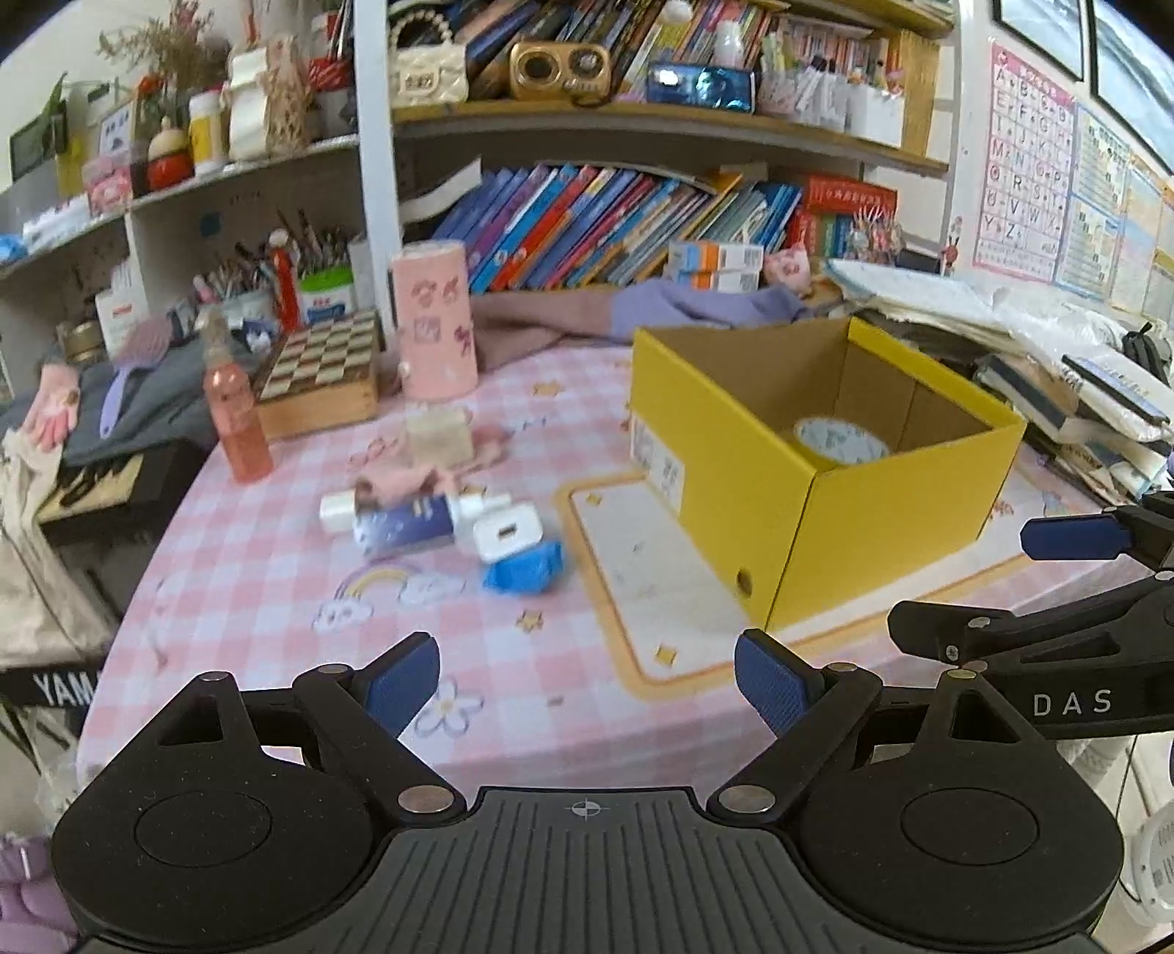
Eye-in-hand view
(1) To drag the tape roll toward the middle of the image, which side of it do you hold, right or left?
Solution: Left.
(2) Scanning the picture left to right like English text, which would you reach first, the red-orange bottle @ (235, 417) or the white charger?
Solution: The red-orange bottle.
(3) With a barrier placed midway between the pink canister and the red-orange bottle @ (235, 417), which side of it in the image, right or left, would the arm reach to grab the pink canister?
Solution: Right.
